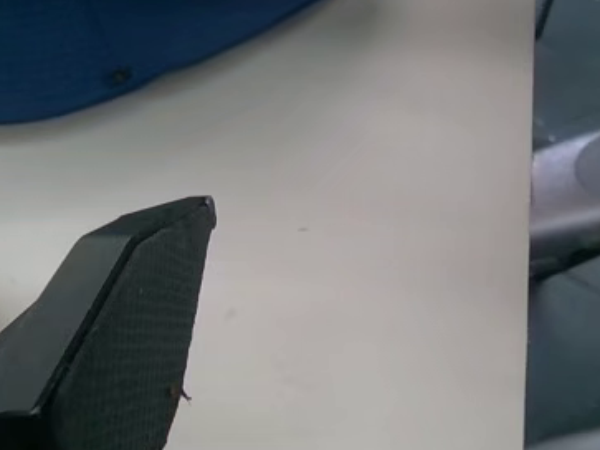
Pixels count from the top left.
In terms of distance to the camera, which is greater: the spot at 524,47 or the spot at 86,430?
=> The farther one is the spot at 524,47.
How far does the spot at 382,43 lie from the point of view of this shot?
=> 350 mm, roughly.
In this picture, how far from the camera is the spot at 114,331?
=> Estimated at 72 mm.
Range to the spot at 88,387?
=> About 67 mm from the camera.
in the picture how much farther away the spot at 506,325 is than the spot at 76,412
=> Around 223 mm, I think.
